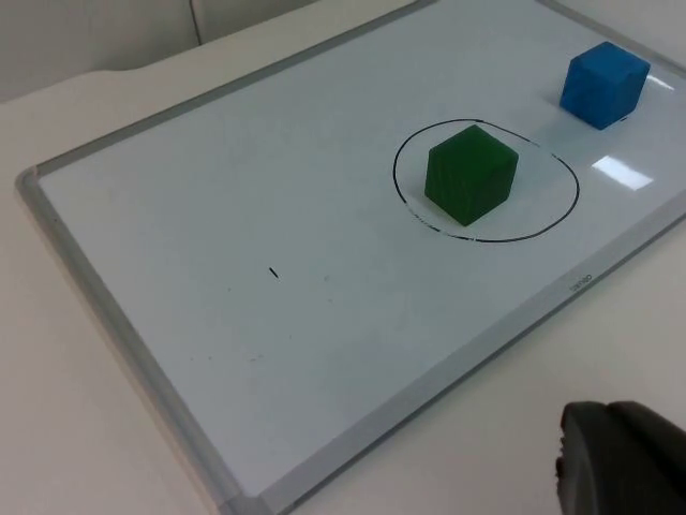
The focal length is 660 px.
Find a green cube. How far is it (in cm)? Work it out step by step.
Position in the image: (471, 174)
Endpoints: (441, 207), (497, 139)
Size in pixels = sqrt((497 - 441)**2 + (207 - 139)**2) = 88 px
Actual size ~ 6.8 cm
Depth = focal length * actual size / size in pixels = 660 * 6.8 / 88 = 51.0 cm
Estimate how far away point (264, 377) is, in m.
0.44
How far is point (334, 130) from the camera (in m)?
0.62
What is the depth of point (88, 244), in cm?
52.9
